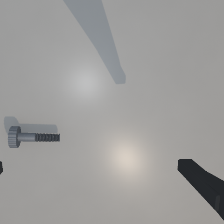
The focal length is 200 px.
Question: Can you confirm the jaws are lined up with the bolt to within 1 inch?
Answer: nope

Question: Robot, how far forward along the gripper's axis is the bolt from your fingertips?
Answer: about 2.0 inches

